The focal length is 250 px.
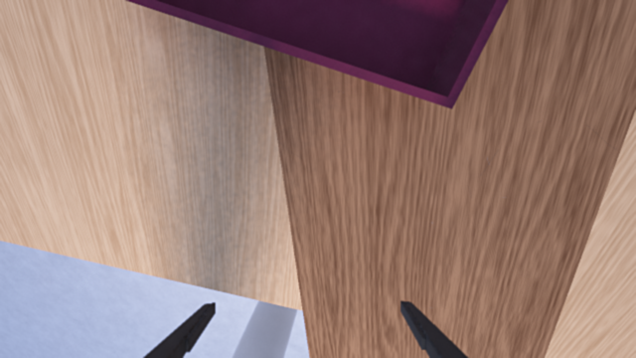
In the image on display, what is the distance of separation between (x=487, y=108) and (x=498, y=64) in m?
0.024

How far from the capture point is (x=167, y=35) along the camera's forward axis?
0.548 ft

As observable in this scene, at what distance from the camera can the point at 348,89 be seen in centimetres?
15.9

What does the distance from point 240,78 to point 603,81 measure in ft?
0.680

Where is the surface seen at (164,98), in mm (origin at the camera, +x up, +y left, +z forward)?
(58, 112, 185)

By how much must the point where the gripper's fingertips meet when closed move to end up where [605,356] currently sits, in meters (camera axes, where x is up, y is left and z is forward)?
(-0.096, -0.235, 0.112)

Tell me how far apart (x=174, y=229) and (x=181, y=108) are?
11.2 centimetres

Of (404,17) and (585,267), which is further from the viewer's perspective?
(585,267)

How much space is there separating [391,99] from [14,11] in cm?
26.9

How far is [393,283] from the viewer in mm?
210

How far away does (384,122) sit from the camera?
163 mm

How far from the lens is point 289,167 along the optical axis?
0.186m

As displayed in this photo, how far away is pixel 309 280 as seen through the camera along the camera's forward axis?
0.738ft

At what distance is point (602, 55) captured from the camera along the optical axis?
13.2 cm

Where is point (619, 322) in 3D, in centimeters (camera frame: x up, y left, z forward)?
(-10.8, -22.7, 19.1)

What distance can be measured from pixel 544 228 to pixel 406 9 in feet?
0.545

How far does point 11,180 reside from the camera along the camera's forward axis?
0.799 feet

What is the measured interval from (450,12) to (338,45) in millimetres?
60

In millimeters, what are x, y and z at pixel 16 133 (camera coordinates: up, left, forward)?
(39, 262, 221)

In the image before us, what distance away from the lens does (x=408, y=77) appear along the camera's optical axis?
148 mm

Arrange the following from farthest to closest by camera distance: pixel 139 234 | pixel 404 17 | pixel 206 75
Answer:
pixel 139 234, pixel 206 75, pixel 404 17

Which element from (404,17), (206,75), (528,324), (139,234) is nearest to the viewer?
(404,17)

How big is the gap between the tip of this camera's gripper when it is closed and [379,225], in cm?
11.1

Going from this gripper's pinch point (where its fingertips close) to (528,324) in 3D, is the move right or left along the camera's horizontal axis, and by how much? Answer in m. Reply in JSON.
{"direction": "right", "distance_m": 0.172}

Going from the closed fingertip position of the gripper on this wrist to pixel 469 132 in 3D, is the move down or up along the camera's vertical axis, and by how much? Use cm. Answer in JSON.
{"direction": "up", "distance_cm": 7.5}

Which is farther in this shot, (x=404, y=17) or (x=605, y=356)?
(x=605, y=356)

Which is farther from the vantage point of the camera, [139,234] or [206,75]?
[139,234]
